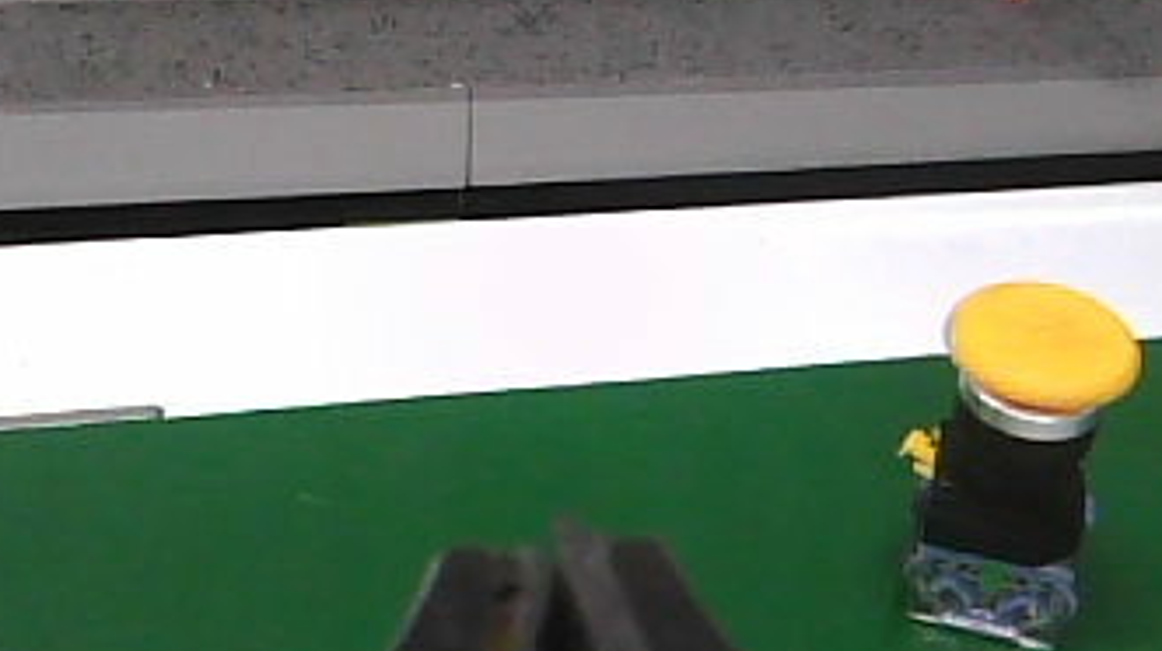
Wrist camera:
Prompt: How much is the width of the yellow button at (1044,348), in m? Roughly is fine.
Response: 0.04 m

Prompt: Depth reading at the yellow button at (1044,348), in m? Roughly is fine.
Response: 0.35 m

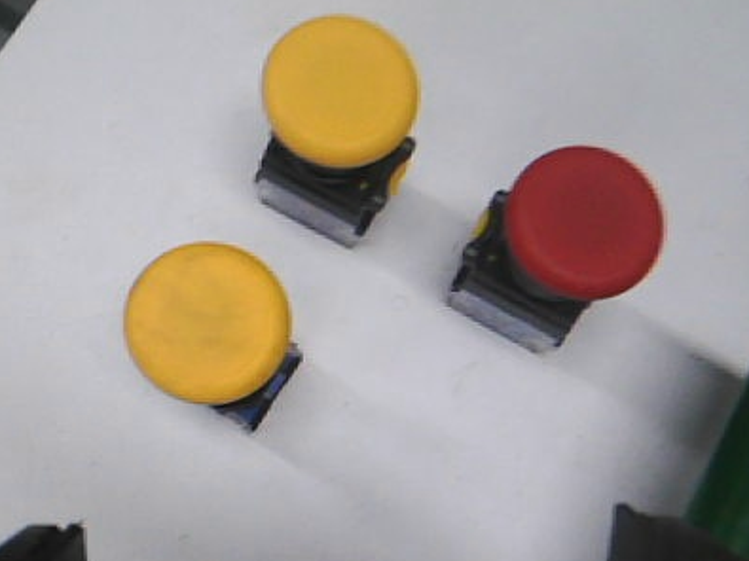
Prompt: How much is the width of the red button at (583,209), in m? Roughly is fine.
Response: 0.04 m

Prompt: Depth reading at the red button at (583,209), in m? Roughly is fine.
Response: 0.22 m

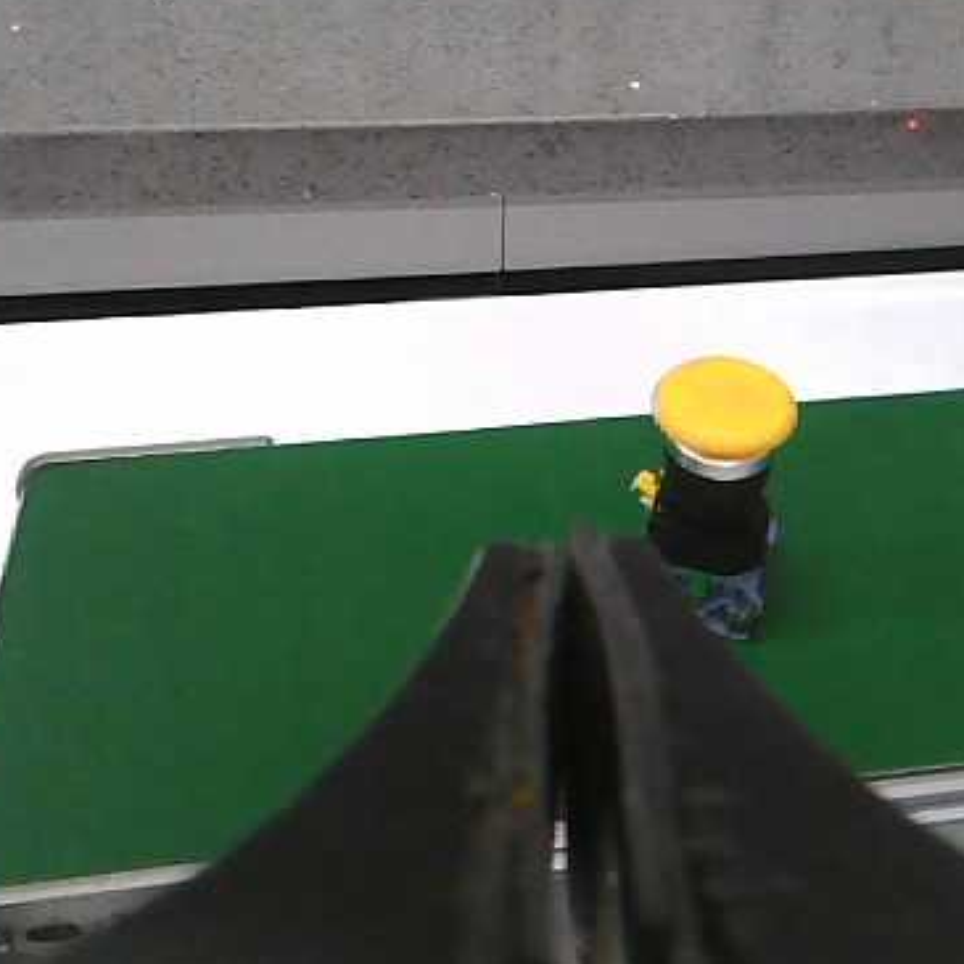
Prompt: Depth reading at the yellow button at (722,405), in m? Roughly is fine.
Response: 0.33 m

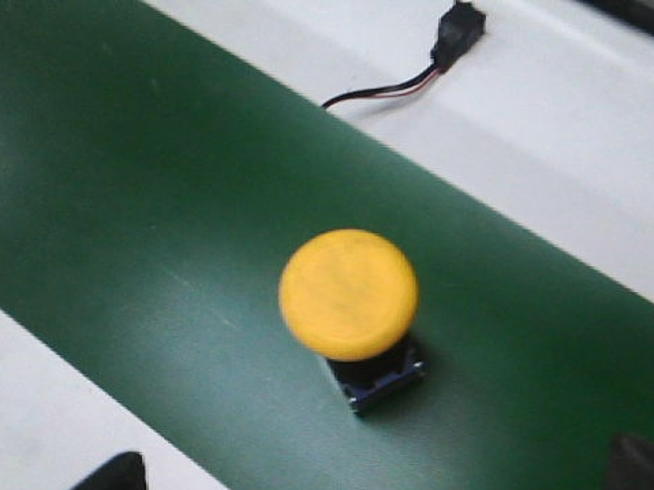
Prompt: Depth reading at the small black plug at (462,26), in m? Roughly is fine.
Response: 0.37 m

